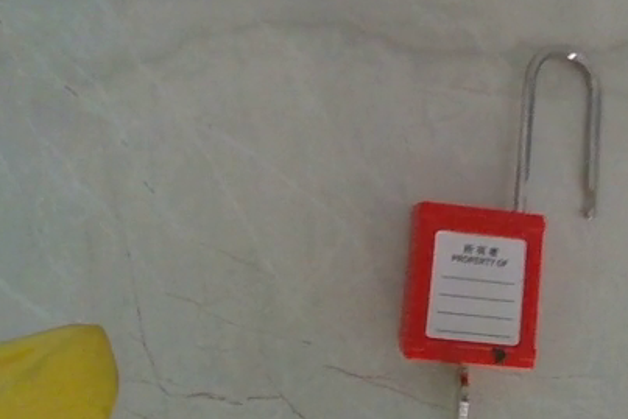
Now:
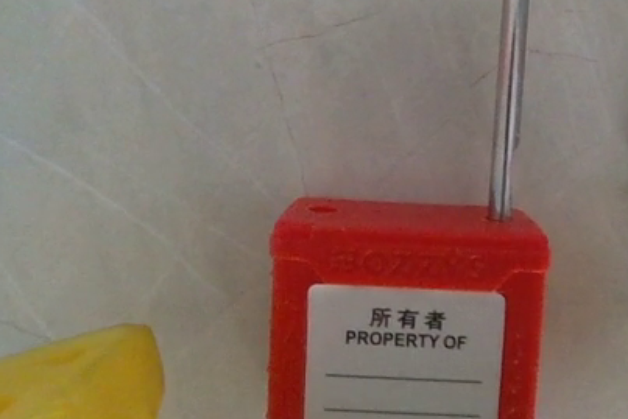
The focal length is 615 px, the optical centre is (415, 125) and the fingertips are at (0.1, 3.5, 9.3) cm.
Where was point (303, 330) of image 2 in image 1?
[431, 253]
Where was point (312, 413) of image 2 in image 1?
[433, 296]
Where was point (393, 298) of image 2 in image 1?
[474, 239]
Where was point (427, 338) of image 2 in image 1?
[489, 261]
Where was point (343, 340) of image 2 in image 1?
[450, 259]
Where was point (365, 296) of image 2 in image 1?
[461, 238]
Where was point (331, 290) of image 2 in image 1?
[445, 234]
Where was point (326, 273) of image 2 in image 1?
[444, 225]
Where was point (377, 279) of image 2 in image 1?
[467, 230]
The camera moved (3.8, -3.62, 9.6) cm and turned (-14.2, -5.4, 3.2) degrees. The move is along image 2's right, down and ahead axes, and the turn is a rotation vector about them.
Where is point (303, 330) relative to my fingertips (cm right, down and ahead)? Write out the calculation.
In image 1: (431, 253)
Lens distortion: small
Without the rotation = (431, 253) rotated by (14.2, 5.4, -3.2) degrees = (491, 96)
Shift in y = 96 - 330 = -234 px
Pixels from centre = 96 - 125 = -29 px
Depth = (focal length * move down - pixels from centre * move ahead) / shift = (615 * (-3.62) - (-29) * 9.6) / (-234) = (-2226.3 - (-278.4)) / (-234) = -1947.9 / (-234) = 8.3 cm
Right of the camera = (x - centre x) * depth / focal length = (303 - 415) * 8.3 / 615 = -1.5 cm
Down from the camera = (y - centre y) * depth / focal length = (330 - 125) * 8.3 / 615 = 2.8 cm
From the fingertips = (right, down, depth) - fingertips = (-1.5, 2.8, 8.3) - (0.1, 3.5, 9.3) = (-1.6, -0.7, -1.0) cm
Would closing now pinch that exact spot? maybe
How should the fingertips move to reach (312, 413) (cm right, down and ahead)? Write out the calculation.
In image 1: (433, 296)
Lens distortion: small
Without the rotation = (433, 296) rotated by (14.2, 5.4, -3.2) degrees = (495, 137)
Shift in y = 137 - 413 = -276 px
Pixels from centre = 137 - 125 = 12 px
Depth = (focal length * move down - pixels from centre * move ahead) / shift = (615 * (-3.62) - 12 * 9.6) / (-276) = (-2226.3 - 115.2) / (-276) = -2341.5 / (-276) = 8.5 cm
Right of the camera = (x - centre x) * depth / focal length = (312 - 415) * 8.5 / 615 = -1.4 cm
Down from the camera = (y - centre y) * depth / focal length = (413 - 125) * 8.5 / 615 = 4.0 cm
From the fingertips = (right, down, depth) - fingertips = (-1.4, 4.0, 8.5) - (0.1, 3.5, 9.3) = (-1.5, 0.5, -0.8) cm
Would closing now pinch that exact spot? yes
